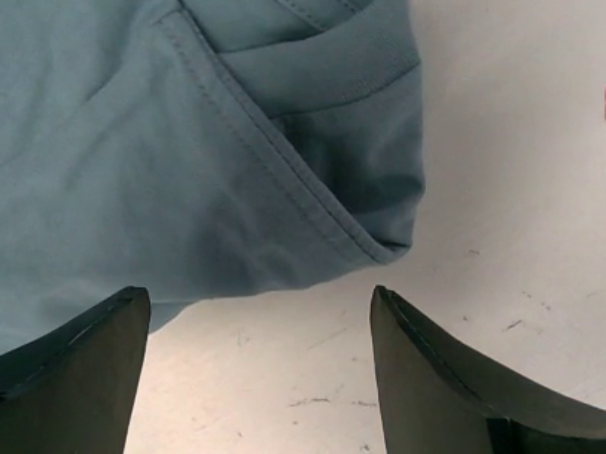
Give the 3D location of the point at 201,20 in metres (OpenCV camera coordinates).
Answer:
(-0.028, -0.057, 0.160)

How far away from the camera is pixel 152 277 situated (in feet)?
0.630

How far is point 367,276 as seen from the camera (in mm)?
206

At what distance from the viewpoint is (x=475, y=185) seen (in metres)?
0.189

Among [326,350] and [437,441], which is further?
[326,350]

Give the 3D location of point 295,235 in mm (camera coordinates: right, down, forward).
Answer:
(-2, 3, 183)

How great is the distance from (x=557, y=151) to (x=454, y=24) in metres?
0.053

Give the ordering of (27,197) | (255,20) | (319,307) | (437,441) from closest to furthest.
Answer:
1. (437,441)
2. (255,20)
3. (27,197)
4. (319,307)

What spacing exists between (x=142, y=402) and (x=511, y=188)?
0.533ft

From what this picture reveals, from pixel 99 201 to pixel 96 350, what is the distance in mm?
88

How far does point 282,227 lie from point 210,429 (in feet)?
0.354

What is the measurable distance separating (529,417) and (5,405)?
0.067 metres

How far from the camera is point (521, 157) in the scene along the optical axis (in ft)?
0.607

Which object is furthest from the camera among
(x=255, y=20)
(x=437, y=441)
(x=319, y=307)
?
(x=319, y=307)

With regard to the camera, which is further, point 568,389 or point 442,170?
point 568,389

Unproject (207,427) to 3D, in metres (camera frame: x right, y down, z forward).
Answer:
(-0.040, 0.084, 0.241)

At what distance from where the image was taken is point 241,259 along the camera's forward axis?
0.189 m

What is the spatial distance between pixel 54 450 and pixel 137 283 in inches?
4.18

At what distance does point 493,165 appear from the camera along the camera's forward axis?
0.186 metres

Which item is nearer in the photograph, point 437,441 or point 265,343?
point 437,441

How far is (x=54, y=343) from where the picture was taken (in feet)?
0.335

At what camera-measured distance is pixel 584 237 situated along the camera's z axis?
0.653 feet

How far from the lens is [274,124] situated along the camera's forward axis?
171 millimetres
